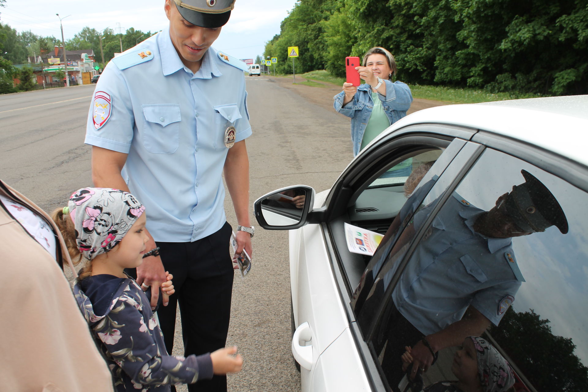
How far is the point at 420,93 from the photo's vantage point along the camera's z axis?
2058 centimetres

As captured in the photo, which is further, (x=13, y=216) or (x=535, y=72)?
(x=535, y=72)

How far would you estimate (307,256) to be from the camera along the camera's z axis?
206 cm

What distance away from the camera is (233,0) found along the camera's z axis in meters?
1.79

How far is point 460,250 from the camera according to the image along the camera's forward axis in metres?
1.04

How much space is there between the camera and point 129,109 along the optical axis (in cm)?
173

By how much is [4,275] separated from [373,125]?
11.4 ft

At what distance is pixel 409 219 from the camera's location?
1262 millimetres

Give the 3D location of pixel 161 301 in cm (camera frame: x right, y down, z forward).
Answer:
(-57, 45, 184)

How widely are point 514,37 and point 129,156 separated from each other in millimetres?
18383

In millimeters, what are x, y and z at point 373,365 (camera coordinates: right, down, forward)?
(212, 453, 1148)

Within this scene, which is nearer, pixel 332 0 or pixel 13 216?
pixel 13 216

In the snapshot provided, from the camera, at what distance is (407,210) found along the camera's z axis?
1.32m

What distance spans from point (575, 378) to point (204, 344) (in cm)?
176

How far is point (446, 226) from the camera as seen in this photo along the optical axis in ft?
3.54

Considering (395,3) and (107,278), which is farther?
(395,3)

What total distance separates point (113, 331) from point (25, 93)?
1540 inches

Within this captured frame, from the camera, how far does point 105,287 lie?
4.35ft

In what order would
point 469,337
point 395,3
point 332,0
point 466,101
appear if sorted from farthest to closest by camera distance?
point 332,0 → point 395,3 → point 466,101 → point 469,337

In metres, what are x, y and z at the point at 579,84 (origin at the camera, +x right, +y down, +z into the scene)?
(11.34, -4.42, 17.03)

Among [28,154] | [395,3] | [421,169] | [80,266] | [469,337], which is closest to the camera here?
[469,337]

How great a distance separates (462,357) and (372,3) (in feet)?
95.9

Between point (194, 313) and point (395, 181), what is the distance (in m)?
1.35
